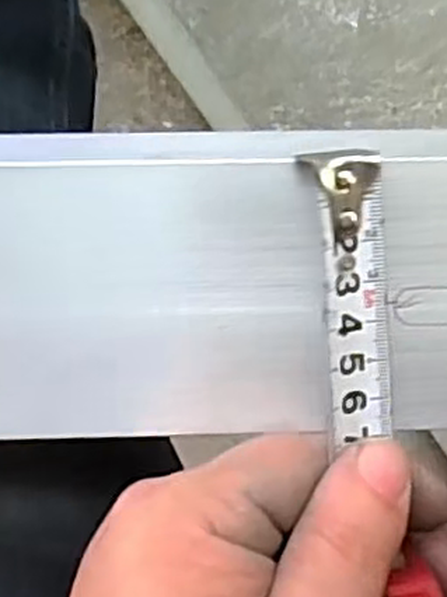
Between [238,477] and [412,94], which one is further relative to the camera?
[412,94]

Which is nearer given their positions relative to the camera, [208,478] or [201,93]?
[208,478]

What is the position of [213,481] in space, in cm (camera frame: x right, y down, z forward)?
(-0.2, 4.1, 20.2)

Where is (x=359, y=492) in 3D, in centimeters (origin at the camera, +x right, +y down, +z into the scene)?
(3.2, 4.5, 20.3)

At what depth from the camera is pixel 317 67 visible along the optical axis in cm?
65.0

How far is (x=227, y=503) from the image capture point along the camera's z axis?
195mm

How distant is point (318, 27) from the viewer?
638 millimetres

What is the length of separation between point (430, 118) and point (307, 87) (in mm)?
99

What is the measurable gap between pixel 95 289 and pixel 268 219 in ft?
0.154

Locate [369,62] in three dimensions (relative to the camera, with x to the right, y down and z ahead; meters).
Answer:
(0.111, -0.180, 0.643)

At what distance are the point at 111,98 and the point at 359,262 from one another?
0.506 m

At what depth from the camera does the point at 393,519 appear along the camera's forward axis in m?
0.204

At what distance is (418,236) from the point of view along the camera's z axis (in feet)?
0.667

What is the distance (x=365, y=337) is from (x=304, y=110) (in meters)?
0.483

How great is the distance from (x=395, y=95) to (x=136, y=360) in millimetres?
489

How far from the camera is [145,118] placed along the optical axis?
675 mm

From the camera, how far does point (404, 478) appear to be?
211 mm

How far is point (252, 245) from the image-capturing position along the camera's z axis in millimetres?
209

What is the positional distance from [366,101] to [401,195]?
0.477m

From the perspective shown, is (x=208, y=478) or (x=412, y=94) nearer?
(x=208, y=478)

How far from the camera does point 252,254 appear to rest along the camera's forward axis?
0.209 meters
